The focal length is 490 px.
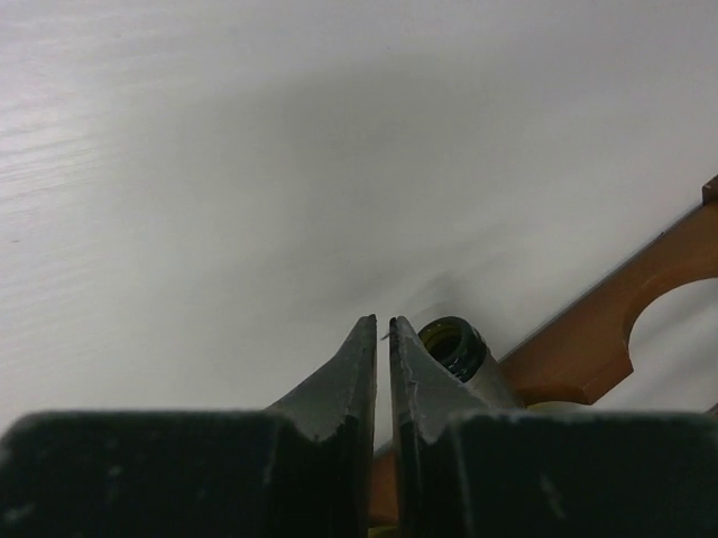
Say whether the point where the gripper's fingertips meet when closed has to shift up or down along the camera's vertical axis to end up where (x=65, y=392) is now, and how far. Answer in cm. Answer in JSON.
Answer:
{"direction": "down", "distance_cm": 2.5}

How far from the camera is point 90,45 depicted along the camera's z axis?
0.128 metres

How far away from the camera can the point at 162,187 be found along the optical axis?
0.149m

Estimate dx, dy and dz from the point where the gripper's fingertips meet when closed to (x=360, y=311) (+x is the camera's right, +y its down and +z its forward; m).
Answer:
(-0.007, 0.000, 0.047)

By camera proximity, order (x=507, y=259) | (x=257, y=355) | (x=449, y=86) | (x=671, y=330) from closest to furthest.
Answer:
1. (x=449, y=86)
2. (x=257, y=355)
3. (x=507, y=259)
4. (x=671, y=330)

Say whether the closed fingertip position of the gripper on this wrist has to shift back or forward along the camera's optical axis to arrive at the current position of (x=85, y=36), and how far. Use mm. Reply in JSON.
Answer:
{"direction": "back", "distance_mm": 23}

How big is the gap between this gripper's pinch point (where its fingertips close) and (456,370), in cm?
4.2

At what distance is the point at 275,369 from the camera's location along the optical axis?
0.195 m

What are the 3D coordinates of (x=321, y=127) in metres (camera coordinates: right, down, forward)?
(-0.012, -0.045, 0.157)

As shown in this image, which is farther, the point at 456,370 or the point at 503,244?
the point at 503,244

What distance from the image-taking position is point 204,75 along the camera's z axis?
13.9 centimetres

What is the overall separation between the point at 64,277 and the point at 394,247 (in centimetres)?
10.9

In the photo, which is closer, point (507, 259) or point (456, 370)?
point (456, 370)

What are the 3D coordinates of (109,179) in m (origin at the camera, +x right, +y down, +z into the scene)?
(-0.071, -0.026, 0.143)

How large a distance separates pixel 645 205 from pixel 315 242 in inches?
6.42

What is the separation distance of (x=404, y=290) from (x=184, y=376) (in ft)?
0.295

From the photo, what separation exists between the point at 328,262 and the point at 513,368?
4.45 inches

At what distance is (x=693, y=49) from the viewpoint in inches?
7.58

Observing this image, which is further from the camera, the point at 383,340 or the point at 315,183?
the point at 315,183

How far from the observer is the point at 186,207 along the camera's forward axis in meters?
0.154

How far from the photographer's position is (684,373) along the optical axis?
31.6 cm

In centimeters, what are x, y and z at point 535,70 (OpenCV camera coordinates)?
(6.4, -7.2, 17.2)

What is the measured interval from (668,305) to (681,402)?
11.1 centimetres

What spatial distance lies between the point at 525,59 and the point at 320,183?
0.086 meters

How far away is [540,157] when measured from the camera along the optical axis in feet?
0.626

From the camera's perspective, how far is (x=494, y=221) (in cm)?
19.8

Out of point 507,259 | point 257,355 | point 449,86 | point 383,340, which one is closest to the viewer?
point 383,340
